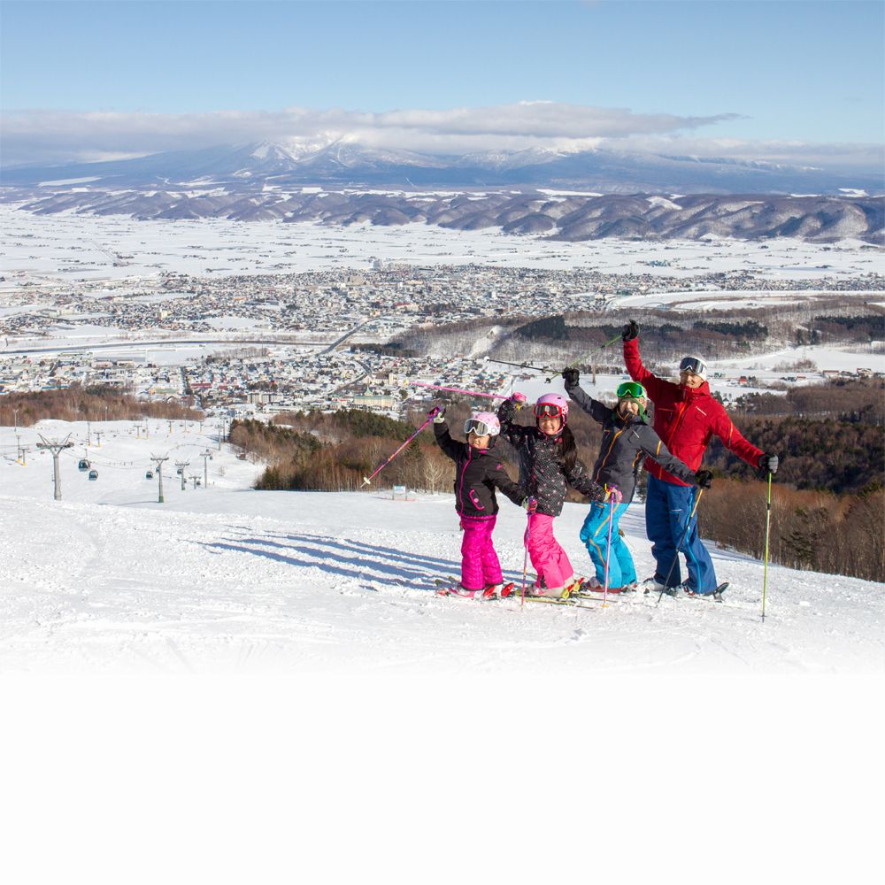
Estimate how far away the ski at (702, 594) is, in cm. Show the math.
Endpoints: (678, 587), (727, 589)
Actual size ≈ 28.2 cm
Size in the image = √((727 − 678)² + (589 − 587)²) = 49 px
Focal length ≈ 970 px
Depth = focal length × actual size ÷ size in the image = 970 × 28.2 ÷ 49 = 558.2 cm
